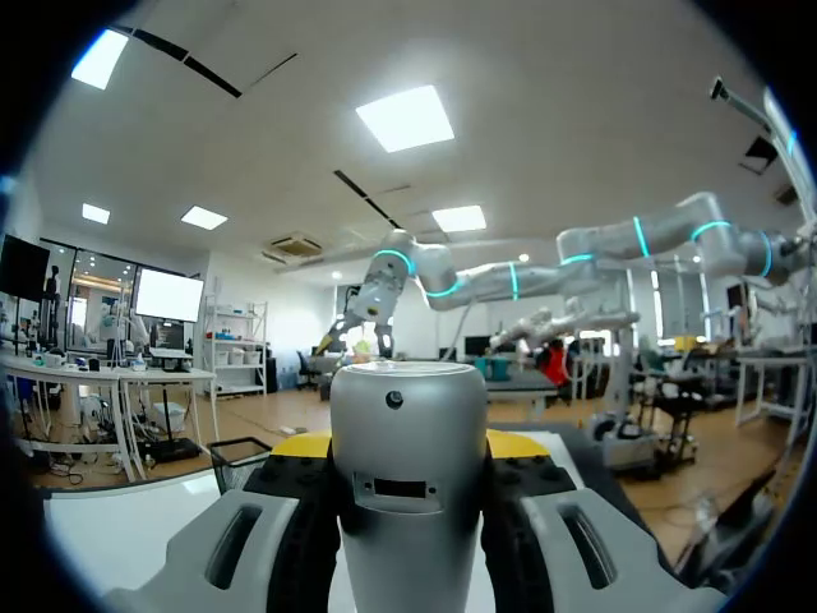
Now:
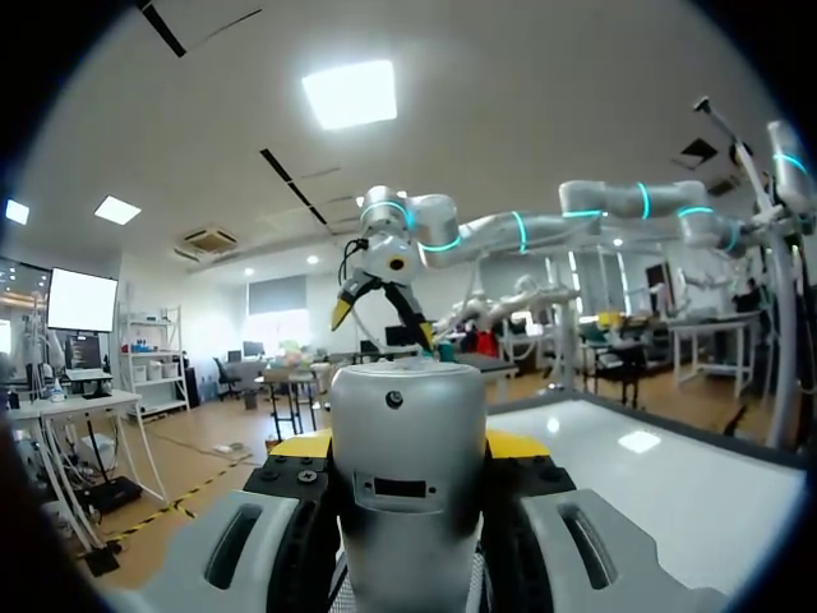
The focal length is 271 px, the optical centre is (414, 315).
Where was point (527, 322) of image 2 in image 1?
[606, 342]
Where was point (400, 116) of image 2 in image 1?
[455, 137]
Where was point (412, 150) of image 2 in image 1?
[478, 166]
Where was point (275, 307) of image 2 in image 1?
hidden
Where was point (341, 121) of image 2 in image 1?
[402, 144]
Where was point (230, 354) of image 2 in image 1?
[314, 349]
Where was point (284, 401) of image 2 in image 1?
hidden
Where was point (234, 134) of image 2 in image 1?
[306, 158]
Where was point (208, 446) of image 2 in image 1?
[275, 426]
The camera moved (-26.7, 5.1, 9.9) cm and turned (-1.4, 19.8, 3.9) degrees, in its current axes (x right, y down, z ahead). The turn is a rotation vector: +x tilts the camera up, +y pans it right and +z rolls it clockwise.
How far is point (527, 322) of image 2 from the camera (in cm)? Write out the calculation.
Match in image 1: (606, 342)
Lens distortion: too large to triangulate
Depth ≈ 524.5 cm
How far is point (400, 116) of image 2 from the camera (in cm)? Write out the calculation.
Match in image 1: (455, 137)
Lens distortion: too large to triangulate
Depth ≈ 170.8 cm
